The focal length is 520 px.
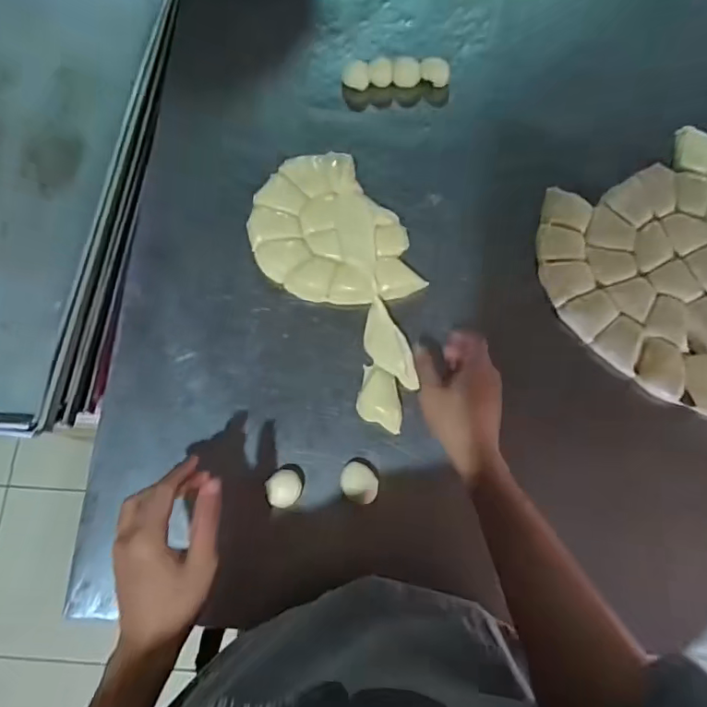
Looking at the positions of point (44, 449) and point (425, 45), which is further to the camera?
point (44, 449)

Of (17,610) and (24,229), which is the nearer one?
(24,229)

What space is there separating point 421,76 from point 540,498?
62.3 centimetres

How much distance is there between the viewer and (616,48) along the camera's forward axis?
0.728m

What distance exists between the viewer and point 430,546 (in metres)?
0.582

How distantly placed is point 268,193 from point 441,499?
0.422 metres

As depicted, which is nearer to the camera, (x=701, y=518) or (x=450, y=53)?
(x=701, y=518)

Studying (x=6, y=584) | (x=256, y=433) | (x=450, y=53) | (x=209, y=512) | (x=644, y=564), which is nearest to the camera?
(x=209, y=512)

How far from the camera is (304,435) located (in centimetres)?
57.1

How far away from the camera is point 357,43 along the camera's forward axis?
29.55 inches

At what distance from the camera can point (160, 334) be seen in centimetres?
59.8

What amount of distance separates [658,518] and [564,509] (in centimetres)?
13.0

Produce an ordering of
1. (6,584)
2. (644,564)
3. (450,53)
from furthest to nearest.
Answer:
(6,584) > (450,53) > (644,564)

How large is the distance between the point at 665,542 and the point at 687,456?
107mm

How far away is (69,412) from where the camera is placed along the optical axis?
606 mm

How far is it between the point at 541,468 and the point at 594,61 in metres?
0.592

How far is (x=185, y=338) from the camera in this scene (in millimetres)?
596

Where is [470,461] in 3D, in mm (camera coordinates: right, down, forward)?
(101, 93, 449)

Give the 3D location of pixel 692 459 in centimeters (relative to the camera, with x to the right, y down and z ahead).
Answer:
(39.7, 12.4, 60.9)

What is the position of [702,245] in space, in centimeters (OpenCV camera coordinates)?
(41.8, -12.9, 62.3)

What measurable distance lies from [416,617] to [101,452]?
14.58 inches

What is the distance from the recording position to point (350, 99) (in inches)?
28.22

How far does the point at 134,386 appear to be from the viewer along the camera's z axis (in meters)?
0.582
